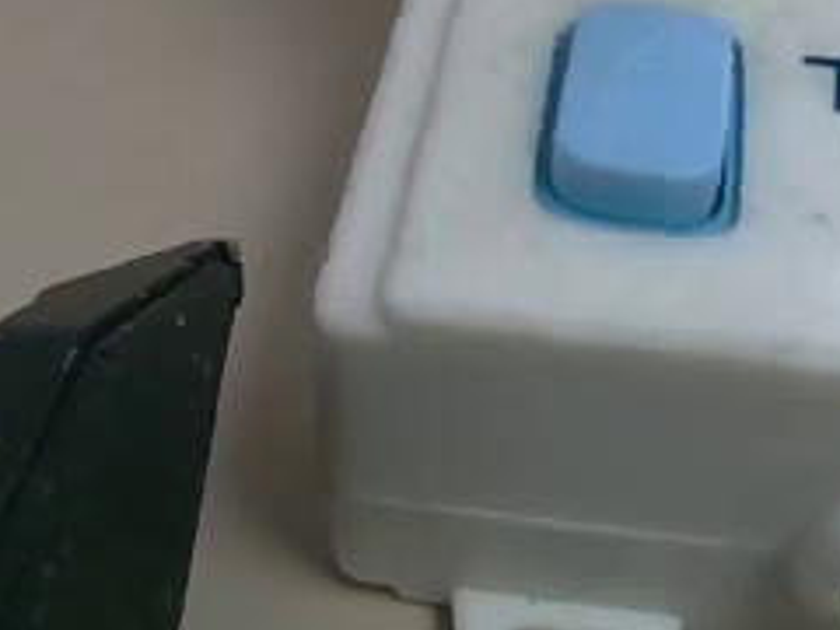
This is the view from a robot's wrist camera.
> width of the pale blue switch at x=642, y=141? I need it in centimetres. Digits only.
1.1
